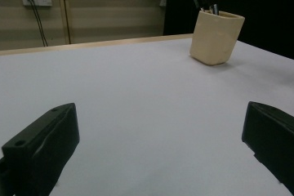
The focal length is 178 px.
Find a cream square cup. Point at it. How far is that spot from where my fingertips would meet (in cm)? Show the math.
Where the fingertips would meet: at (158, 110), depth ~ 11.4 cm
Cream square cup: at (216, 38), depth ~ 38.3 cm
Forward = object depth - fingertip depth = 38.3 - 11.4 = 26.9 cm
Right of the fingertips ~ 14.9 cm
Down from the fingertips ~ -13.7 cm
Total distance = sqrt(forward**2 + right**2 + down**2) = sqrt(26.9**2 + 14.9**2 + (-13.7)**2) = 33.7 cm
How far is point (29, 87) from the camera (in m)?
0.28
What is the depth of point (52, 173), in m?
0.07
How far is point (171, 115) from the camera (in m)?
0.26
